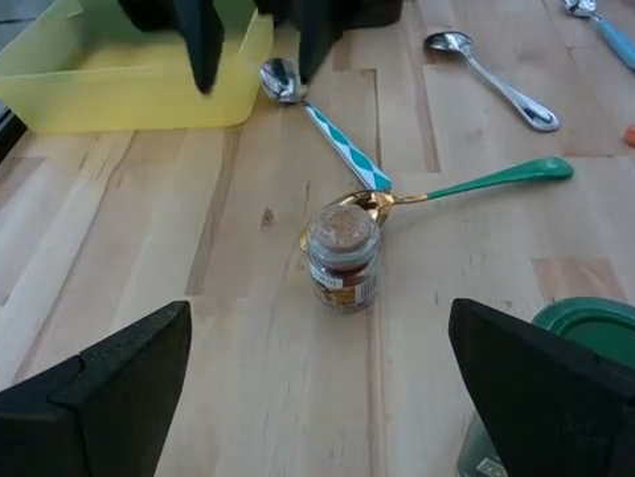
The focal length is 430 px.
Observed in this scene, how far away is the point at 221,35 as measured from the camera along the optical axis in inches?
10.00

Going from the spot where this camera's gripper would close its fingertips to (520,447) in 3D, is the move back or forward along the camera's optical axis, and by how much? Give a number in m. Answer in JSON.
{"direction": "back", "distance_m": 0.026}

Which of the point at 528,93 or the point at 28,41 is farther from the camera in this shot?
the point at 28,41

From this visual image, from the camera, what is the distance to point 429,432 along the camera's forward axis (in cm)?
21.3

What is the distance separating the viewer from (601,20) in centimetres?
43.4

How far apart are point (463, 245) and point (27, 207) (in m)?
0.348

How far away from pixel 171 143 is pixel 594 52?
1.301 feet

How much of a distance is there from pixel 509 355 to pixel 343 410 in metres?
0.154

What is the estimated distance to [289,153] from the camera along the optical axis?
0.359 metres

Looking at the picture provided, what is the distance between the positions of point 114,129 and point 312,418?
33.1cm

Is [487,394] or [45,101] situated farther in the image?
[45,101]

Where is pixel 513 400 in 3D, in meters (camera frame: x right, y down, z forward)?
(0.038, 0.031, 0.085)

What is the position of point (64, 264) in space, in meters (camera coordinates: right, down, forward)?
(-0.187, 0.019, 0.300)

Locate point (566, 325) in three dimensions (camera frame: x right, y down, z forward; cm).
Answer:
(7.3, 2.6, 13.2)

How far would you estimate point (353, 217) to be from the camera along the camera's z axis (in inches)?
8.92

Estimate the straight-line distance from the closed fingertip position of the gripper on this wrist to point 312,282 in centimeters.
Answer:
16.4

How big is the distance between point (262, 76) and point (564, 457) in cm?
39.4

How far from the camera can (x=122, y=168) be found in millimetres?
365

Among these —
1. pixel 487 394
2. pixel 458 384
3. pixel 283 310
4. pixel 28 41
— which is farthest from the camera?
pixel 28 41

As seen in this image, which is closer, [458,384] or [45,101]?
[458,384]

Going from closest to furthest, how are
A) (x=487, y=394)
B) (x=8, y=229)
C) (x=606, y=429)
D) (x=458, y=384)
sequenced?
(x=606, y=429), (x=487, y=394), (x=458, y=384), (x=8, y=229)

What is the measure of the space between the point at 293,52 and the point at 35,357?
1.241ft

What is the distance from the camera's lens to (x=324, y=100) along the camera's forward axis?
40.3 cm

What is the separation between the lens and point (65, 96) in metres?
0.370

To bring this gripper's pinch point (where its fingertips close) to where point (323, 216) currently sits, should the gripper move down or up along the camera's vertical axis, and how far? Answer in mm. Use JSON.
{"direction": "up", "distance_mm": 32}

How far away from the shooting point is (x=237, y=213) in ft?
1.046

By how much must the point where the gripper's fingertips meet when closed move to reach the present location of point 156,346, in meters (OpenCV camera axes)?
(-0.033, 0.001, -0.028)
